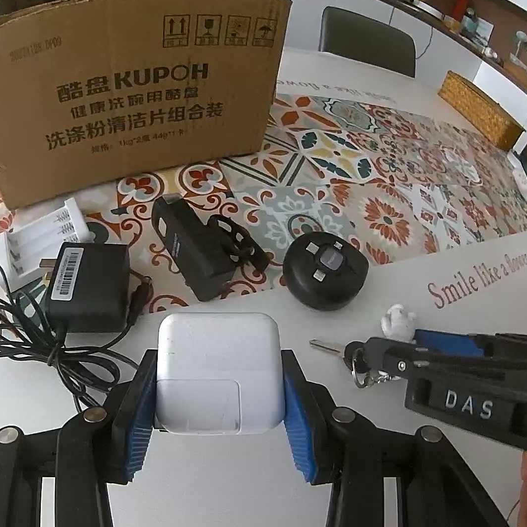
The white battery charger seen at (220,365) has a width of 4.3 centimeters.
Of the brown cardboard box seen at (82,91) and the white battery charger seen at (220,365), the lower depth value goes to the white battery charger.
